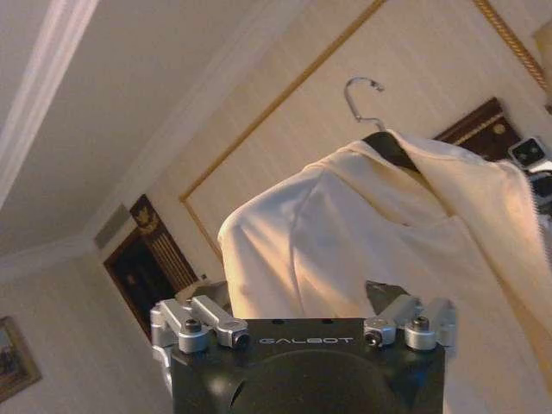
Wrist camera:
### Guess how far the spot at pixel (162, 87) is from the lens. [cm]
233.2 cm

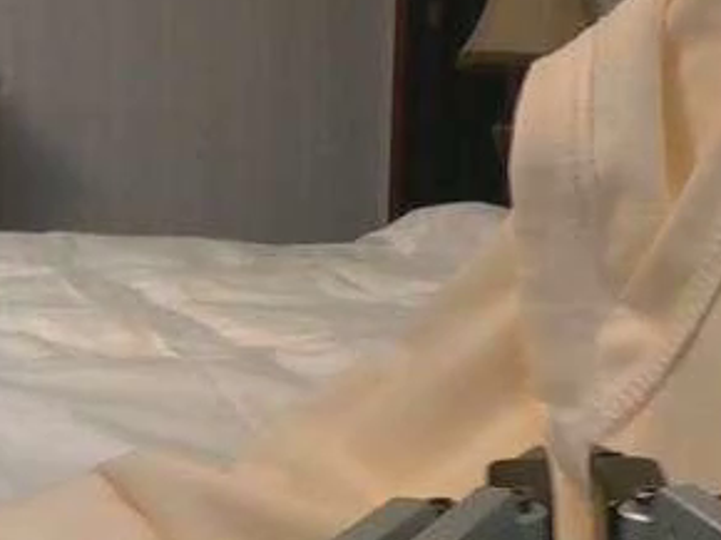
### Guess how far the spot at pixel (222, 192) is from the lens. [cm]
386.8 cm

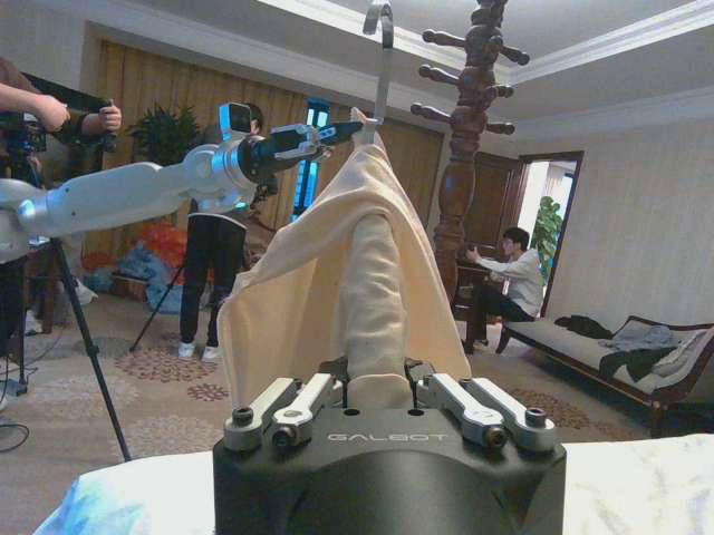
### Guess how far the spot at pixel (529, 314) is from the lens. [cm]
401.4 cm

